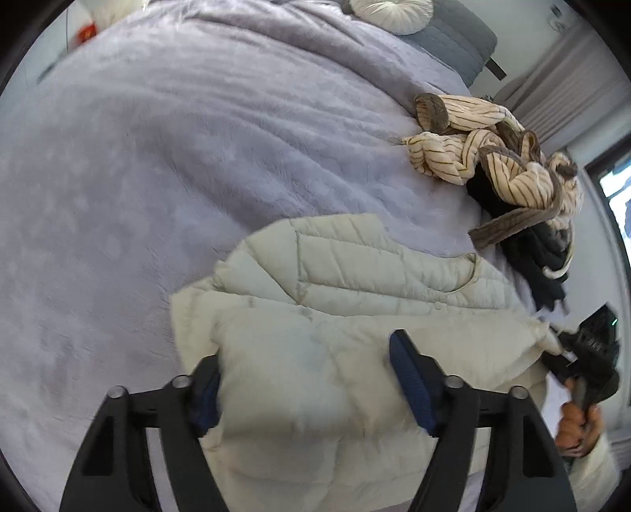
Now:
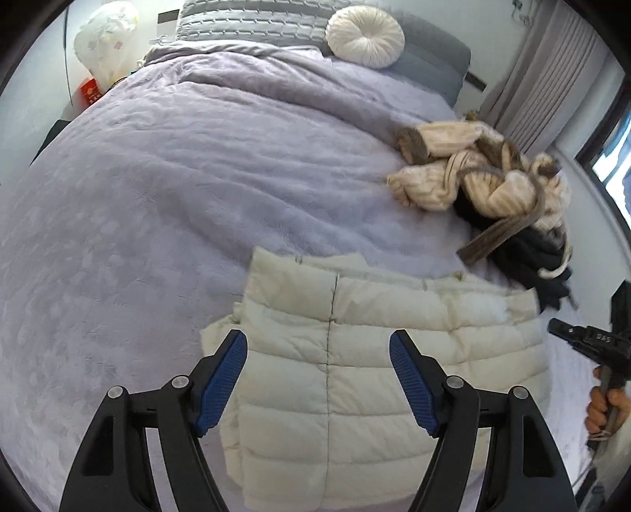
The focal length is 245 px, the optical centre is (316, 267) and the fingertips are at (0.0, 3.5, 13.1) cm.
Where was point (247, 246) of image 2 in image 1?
[238, 190]
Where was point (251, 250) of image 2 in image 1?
[242, 196]
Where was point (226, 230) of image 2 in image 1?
[215, 170]
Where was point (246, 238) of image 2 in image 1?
[238, 180]
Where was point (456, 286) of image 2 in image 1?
[470, 270]
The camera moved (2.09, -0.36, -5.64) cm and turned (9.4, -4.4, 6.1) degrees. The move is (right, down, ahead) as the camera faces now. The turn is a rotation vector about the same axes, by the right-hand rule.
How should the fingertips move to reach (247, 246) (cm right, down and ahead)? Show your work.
Match in image 1: (238, 190)
Lens distortion: small
Corrected for the turn = (238, 190) rotated by (-9.4, 4.4, -6.1) degrees = (255, 241)
Parallax in x = 255 - 247 = 8 px, too small to triangulate
Depth ≈ 29.3 cm
Right of the camera ≈ -8.5 cm
Down from the camera ≈ -2.6 cm
From the fingertips = (right, down, depth) - fingertips = (-8.5, -2.6, 29.3) - (0.0, 3.5, 13.1) = (-8.5, -6.1, 16.2) cm
Between the fingers? no
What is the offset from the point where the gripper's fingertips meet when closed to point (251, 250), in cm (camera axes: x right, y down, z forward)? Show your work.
Match in image 1: (242, 196)
Lens distortion: small
Corrected for the turn = (242, 196) rotated by (-9.4, 4.4, -6.1) degrees = (259, 246)
Parallax in x = 259 - 251 = 8 px, too small to triangulate
Depth ≈ 29.2 cm
Right of the camera ≈ -8.0 cm
Down from the camera ≈ -2.1 cm
From the fingertips = (right, down, depth) - fingertips = (-8.0, -2.1, 29.2) - (0.0, 3.5, 13.1) = (-8.0, -5.6, 16.1) cm
Between the fingers? no
